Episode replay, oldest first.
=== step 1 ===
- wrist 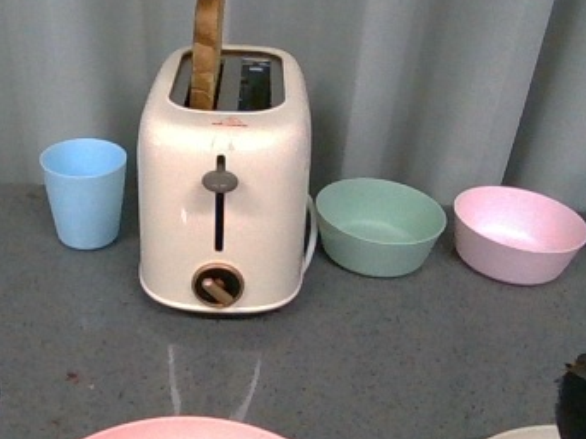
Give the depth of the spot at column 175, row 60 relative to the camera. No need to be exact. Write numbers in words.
Sixty centimetres
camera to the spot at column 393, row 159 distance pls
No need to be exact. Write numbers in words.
Seventy-five centimetres
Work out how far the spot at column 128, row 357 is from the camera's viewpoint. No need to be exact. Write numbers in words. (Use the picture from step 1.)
Fifty-one centimetres
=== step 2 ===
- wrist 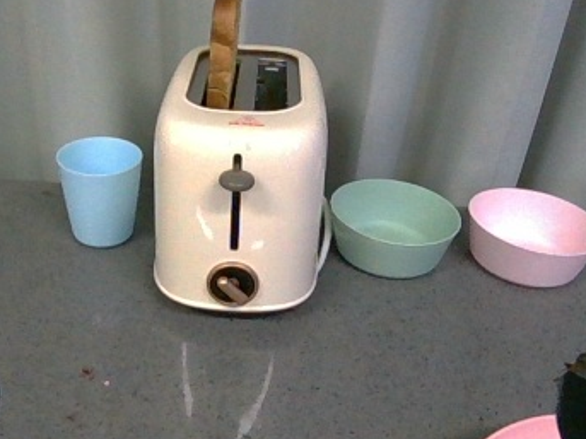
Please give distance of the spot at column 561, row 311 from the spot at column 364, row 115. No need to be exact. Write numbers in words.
Twenty-six centimetres
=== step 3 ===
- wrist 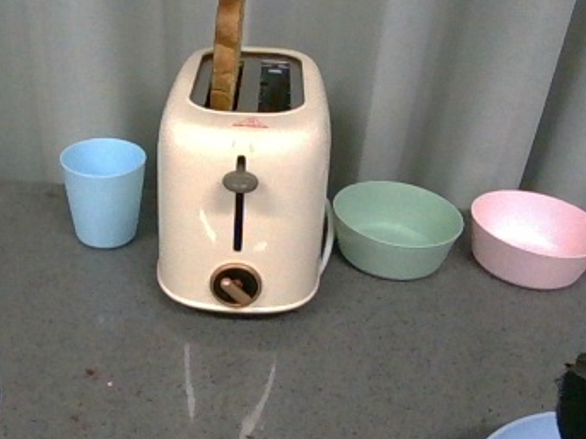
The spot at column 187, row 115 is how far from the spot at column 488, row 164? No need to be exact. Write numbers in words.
Thirty-six centimetres
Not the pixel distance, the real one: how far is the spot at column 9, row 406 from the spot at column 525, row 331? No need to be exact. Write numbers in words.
Forty-one centimetres
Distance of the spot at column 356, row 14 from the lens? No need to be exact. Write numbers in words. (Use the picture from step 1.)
Sixty-five centimetres
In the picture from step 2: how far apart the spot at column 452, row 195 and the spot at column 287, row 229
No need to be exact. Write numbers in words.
Thirty centimetres
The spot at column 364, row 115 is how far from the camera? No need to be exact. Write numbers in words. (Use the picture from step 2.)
Sixty-nine centimetres
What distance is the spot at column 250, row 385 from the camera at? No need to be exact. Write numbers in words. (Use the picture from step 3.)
Fifty centimetres
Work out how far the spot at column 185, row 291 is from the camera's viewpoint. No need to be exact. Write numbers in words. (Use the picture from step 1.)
Fifty-three centimetres
